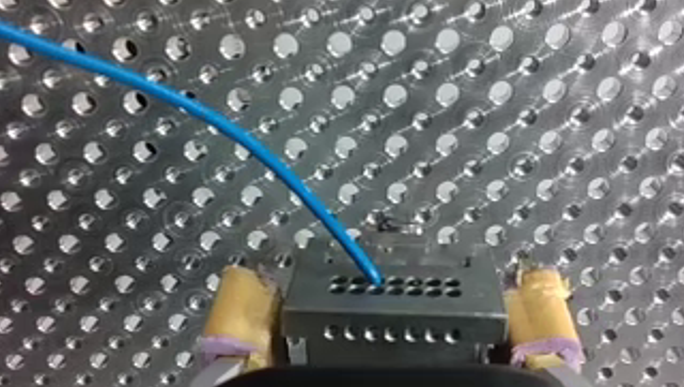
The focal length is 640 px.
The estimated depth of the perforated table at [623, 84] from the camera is 23.5 cm.
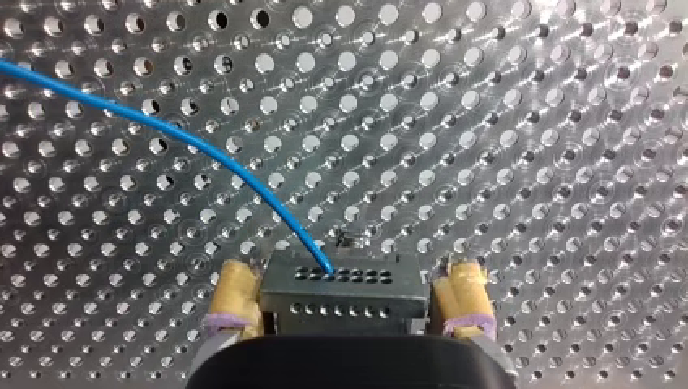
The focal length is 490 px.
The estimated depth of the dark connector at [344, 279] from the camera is 12.2 cm.
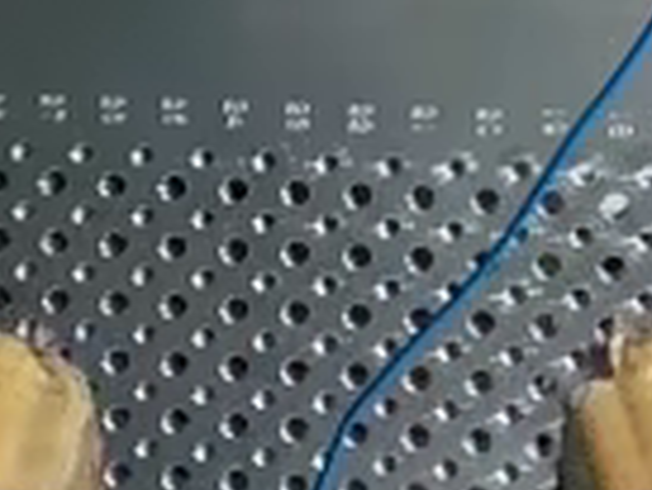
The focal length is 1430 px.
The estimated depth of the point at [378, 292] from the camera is 45.8 cm.
